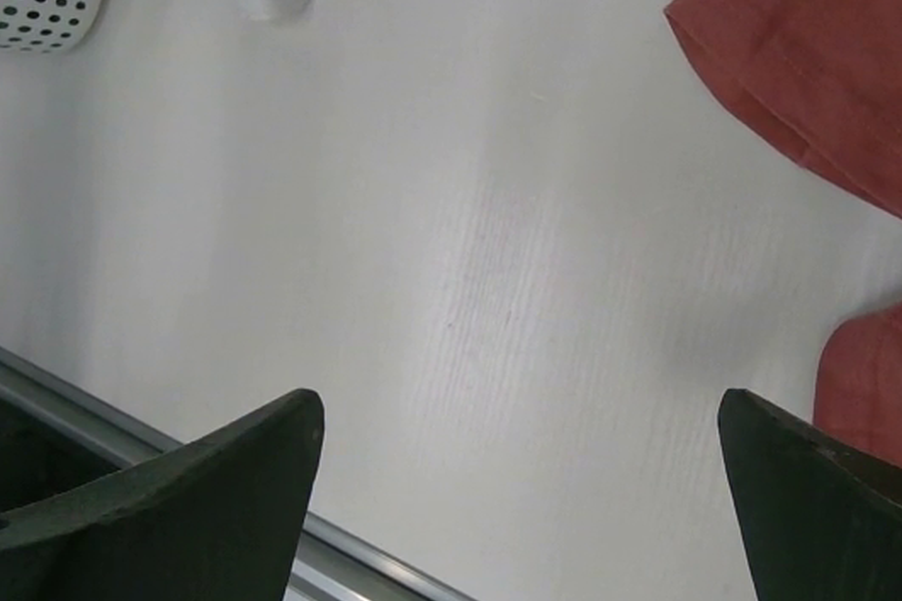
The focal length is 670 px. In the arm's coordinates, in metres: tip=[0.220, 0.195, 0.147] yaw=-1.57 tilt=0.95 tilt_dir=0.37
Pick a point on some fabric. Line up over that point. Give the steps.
Fabric: pixel (894, 38)
Spot straight below the gripper: (673, 358)
Offset right in the picture ≈ 0.078 m
Offset up in the picture ≈ 0.113 m
Picture right, in the arm's axes = (cos(yaw), sin(yaw)) = (cos(-1.57), sin(-1.57)) = (0.001, -1.000)
Picture up, in the arm's axes = (-sin(yaw), cos(yaw)) = (1.000, 0.001)
Move = offset right × picture right + offset up × picture up = 0.078 × (0.001, -1.000) + 0.113 × (1.000, 0.001) = (0.113, -0.078) m
New position = tip + move = (0.220, 0.195) + (0.113, -0.078) = (0.333, 0.117) m
Distance to move = √(0.113² + (-0.078)²) = 0.137 m
Lined up already (within 0.02 m)? 0.137 ≥ 0.02, so no
